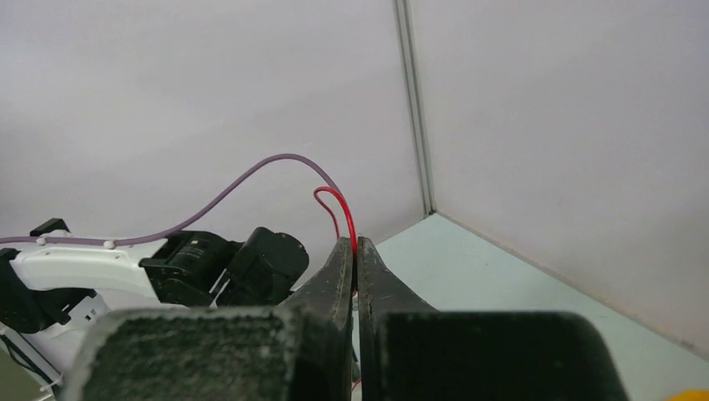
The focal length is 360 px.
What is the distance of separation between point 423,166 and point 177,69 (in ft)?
2.237

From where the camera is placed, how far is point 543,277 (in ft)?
2.602

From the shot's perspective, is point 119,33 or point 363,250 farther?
point 119,33

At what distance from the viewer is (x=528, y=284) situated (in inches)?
30.97

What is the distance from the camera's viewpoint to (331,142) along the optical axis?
0.917 m

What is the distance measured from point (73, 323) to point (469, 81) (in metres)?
0.830

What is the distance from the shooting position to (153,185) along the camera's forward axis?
0.751 meters

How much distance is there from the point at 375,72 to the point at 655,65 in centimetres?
57.2

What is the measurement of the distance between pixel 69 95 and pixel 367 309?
0.786m

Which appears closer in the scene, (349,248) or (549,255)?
(349,248)

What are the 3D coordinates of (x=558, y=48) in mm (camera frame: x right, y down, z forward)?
(340, -259, 601)

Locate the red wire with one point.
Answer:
(345, 209)

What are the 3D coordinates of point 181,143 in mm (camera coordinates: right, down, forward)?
(-369, -123, 749)

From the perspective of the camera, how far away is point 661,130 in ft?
1.708

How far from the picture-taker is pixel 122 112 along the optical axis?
2.231 ft

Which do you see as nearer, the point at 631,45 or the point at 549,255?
the point at 631,45

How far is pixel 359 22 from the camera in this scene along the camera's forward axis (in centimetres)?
84.4

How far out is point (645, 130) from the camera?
0.539 m
